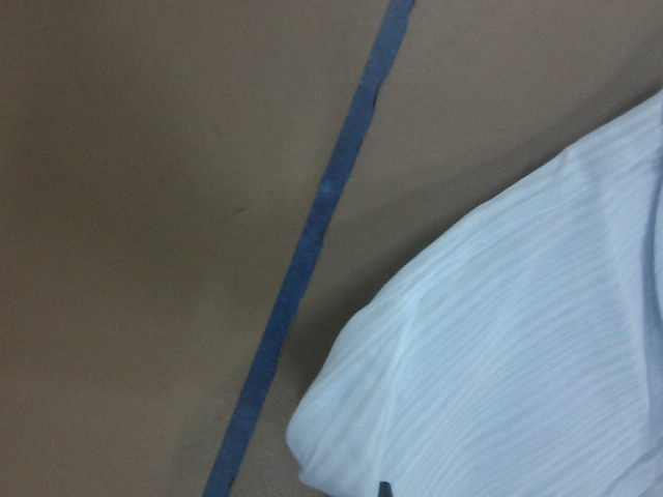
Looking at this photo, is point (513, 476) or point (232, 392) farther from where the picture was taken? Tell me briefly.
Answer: Looks like point (513, 476).
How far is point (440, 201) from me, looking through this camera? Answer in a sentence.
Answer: Its depth is about 18.8 centimetres.
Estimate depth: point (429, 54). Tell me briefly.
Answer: Looks like 17.9 centimetres.
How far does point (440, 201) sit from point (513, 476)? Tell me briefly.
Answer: Around 12.6 centimetres.
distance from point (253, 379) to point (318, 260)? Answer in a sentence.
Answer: It's about 4.9 centimetres.
